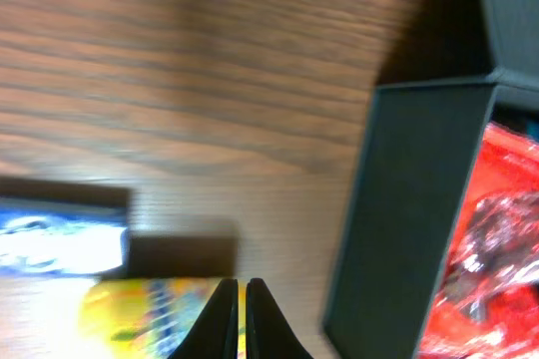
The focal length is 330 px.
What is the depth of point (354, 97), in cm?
20.5
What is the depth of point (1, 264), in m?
0.162
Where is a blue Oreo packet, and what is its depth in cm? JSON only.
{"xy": [19, 237], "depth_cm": 16.1}
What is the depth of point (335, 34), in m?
0.193
